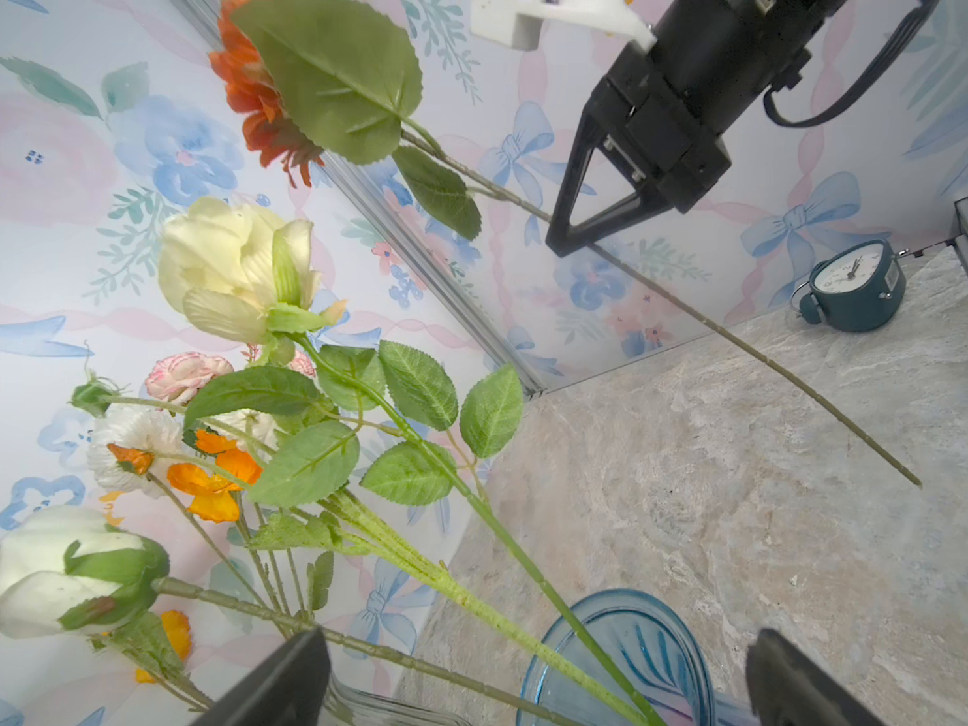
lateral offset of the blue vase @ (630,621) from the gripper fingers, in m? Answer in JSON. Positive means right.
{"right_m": 0.048}

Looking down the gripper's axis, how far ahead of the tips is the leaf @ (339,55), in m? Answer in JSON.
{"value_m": 0.163}

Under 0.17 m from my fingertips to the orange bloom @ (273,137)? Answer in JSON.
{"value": false}

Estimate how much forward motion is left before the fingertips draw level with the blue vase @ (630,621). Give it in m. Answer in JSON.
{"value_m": 0.089}

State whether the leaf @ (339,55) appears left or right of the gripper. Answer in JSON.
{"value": "left"}

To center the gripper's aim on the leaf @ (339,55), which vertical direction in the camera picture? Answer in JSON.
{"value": "up"}

